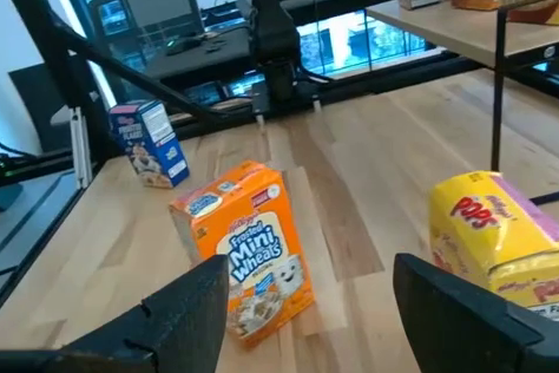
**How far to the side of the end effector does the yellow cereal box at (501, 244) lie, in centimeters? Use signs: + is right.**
+8.2

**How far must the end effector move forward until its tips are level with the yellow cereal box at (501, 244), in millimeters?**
47

